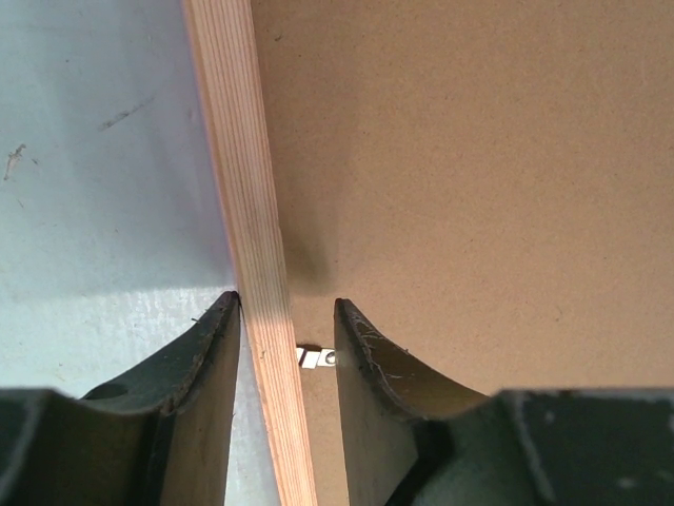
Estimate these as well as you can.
Is the spot at 484,392 further back in the scene than the spot at 342,76? Return a boolean. True
Is the spot at 224,144 further back in the scene than the spot at 443,268? Return a boolean. False
Is the spot at 55,150 further back in the scene than the spot at 347,179? Return a boolean. False
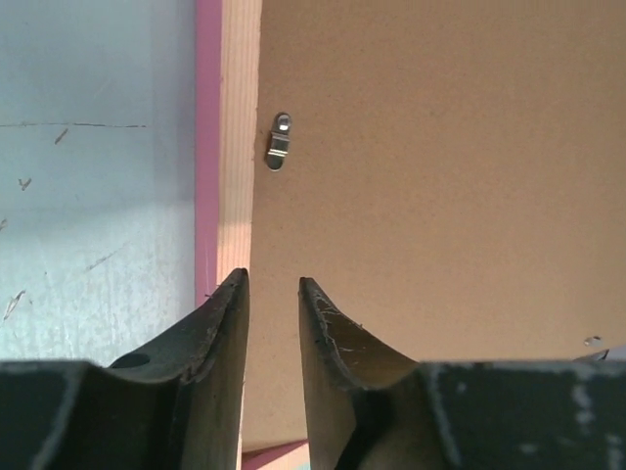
Is the spot at 386,73 further back in the scene than the spot at 64,346? Return a boolean. True
Is the spot at 112,219 further back in the scene than the spot at 28,189? Return a boolean. True
Is the spot at 101,407 further back in the scene than the spot at 214,63? Return a boolean. False
